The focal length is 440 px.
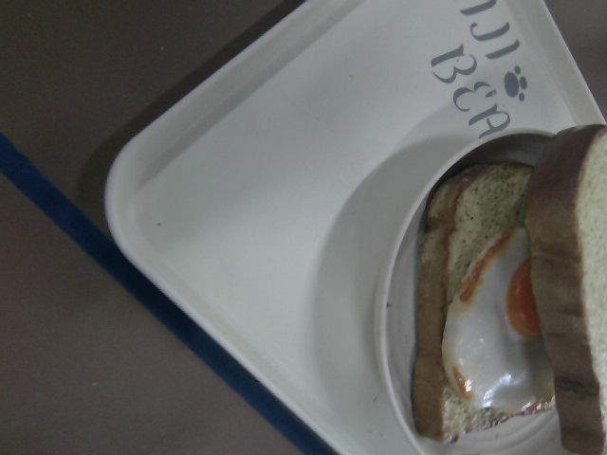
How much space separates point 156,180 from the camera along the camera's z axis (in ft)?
0.579

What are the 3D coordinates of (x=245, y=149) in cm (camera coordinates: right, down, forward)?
(-2.6, -3.5, 19.3)

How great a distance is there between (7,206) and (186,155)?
0.220ft

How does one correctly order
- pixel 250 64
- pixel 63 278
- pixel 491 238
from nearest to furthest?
1. pixel 63 278
2. pixel 250 64
3. pixel 491 238

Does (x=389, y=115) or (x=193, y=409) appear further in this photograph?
(x=389, y=115)

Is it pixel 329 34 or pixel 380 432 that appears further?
pixel 380 432

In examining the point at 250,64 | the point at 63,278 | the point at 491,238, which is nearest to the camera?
the point at 63,278

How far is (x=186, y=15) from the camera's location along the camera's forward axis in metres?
0.183

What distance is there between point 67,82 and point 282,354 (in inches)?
5.62

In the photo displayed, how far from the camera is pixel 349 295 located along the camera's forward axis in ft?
0.714

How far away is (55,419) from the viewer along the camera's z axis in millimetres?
169

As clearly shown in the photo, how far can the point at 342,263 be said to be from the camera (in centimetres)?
21.5

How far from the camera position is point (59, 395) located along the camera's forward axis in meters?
0.169

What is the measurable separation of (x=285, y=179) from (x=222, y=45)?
0.064 metres

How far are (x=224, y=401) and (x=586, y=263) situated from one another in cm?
16.6

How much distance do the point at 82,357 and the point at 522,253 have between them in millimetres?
198

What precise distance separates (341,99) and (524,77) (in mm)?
127

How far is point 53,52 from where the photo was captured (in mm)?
164

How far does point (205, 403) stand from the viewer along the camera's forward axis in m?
0.193

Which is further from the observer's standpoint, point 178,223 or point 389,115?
point 389,115

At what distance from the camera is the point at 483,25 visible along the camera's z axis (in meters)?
0.247

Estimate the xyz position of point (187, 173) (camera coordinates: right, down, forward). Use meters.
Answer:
(-0.048, -0.023, 0.182)

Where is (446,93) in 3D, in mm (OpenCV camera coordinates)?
(77, -74, 238)
